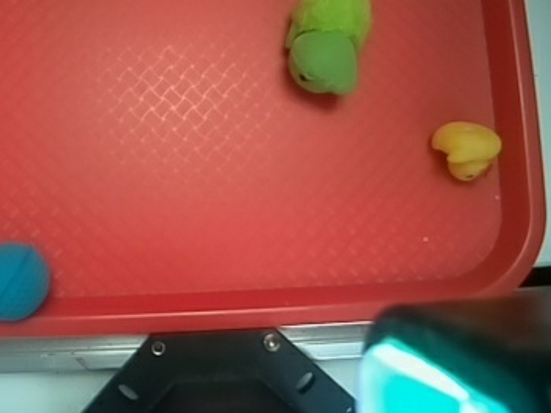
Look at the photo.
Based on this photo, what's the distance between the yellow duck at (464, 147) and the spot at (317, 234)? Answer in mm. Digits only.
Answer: 99
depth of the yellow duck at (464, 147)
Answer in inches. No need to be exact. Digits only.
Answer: 13
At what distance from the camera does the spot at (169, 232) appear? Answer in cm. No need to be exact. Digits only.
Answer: 30
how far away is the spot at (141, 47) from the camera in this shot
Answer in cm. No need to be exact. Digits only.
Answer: 30
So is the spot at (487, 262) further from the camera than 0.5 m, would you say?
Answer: nope
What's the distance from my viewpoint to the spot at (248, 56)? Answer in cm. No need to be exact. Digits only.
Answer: 31
